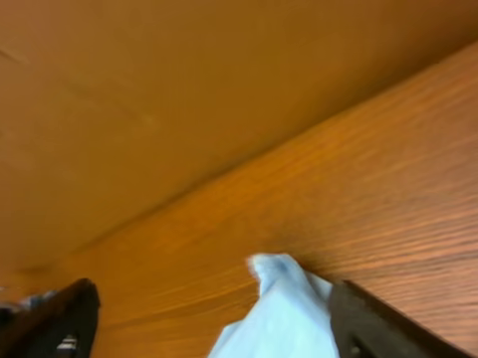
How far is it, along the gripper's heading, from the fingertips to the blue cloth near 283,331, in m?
About 0.140 m
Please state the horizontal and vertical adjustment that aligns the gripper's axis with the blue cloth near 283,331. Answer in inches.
2.5 in to the right, 7.2 in down
